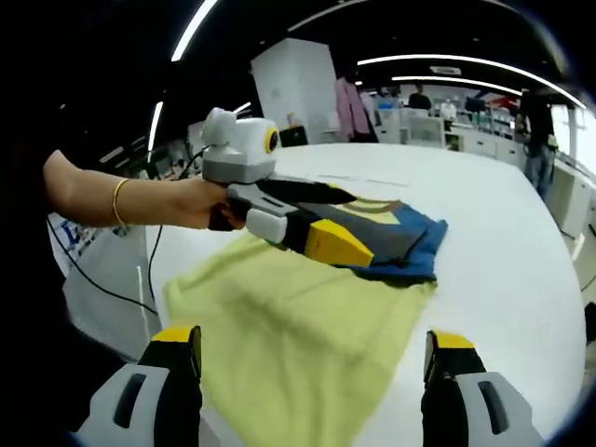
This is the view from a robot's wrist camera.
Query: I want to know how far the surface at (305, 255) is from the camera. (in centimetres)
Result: Approx. 14 centimeters.
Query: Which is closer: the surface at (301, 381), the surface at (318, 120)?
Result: The surface at (301, 381).
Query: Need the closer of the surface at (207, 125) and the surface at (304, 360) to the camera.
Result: The surface at (207, 125).
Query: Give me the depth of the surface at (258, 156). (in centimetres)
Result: Approx. 16 centimeters.
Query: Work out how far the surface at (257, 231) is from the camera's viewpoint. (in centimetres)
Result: Approx. 15 centimeters.
